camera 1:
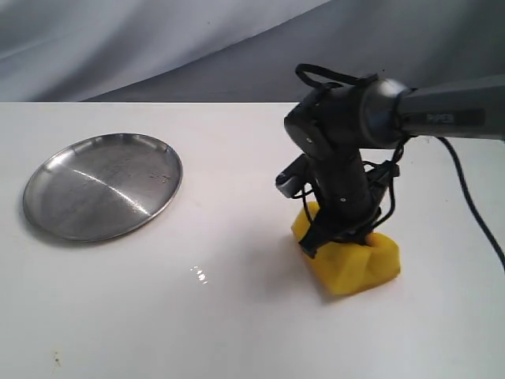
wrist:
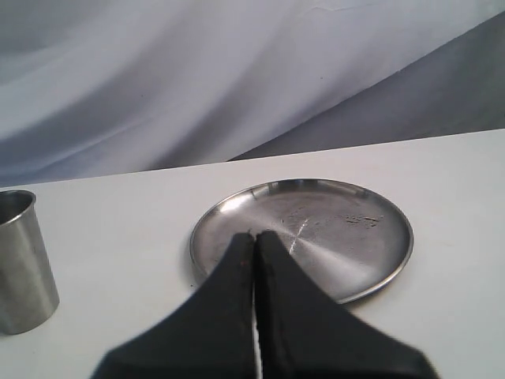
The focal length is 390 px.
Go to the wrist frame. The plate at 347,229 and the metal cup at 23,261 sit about 12.7 inches from each other.
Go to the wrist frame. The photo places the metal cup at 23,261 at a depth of 13.6 inches.
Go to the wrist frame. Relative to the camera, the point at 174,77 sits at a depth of 32.8 inches.
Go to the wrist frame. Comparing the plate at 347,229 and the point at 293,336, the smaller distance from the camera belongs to the point at 293,336.
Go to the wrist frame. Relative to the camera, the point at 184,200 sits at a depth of 22.6 inches.
